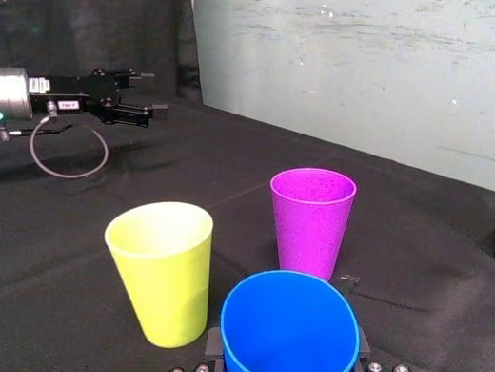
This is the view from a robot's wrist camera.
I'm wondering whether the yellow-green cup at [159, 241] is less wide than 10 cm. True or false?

True.

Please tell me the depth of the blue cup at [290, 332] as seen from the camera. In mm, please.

189 mm.

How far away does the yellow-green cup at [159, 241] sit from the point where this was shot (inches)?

10.1 in.

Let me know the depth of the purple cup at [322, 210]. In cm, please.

25.5 cm.

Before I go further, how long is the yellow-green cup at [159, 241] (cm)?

9.3 cm.

